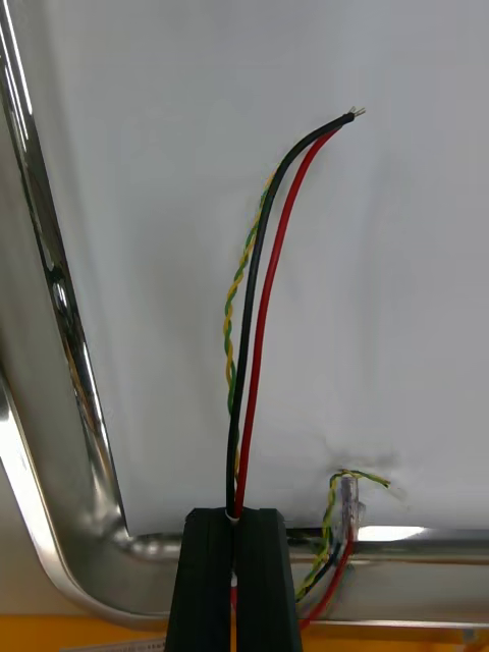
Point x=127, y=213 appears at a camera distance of 0.127 meters.
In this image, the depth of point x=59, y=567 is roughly 0.149 meters.
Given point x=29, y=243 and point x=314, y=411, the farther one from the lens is point x=314, y=411.
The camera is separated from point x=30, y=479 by 0.133 meters.
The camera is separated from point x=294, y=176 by 0.119 meters.
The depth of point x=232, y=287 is 0.133 meters.
